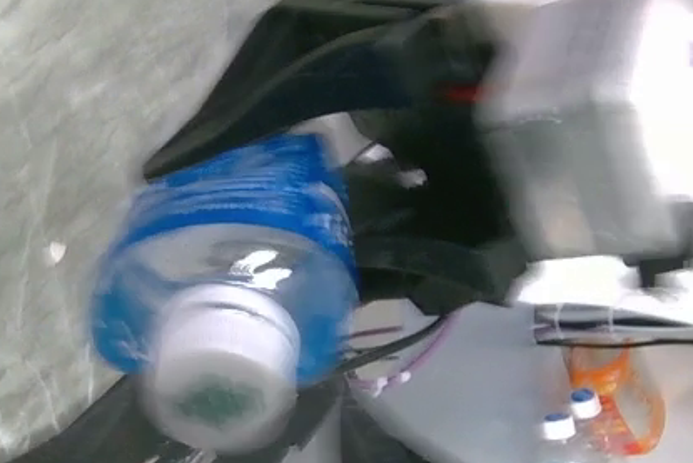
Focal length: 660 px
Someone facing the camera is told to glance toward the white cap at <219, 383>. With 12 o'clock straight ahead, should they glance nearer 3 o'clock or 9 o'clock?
3 o'clock
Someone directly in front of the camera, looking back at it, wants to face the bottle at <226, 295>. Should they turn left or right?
right
